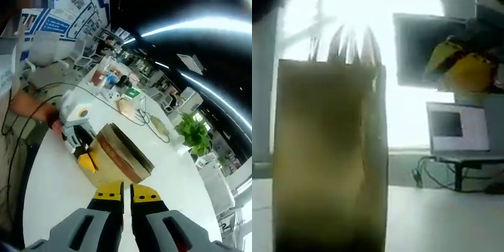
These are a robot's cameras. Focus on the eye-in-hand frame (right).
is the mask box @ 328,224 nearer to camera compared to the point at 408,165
yes

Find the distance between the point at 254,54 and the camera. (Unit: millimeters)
~2840 millimeters

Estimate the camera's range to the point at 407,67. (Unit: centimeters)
~115.9 centimeters

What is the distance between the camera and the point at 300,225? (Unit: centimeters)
~6.7 centimeters

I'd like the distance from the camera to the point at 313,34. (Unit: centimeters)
~238.2 centimeters

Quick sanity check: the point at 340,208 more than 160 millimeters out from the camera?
no

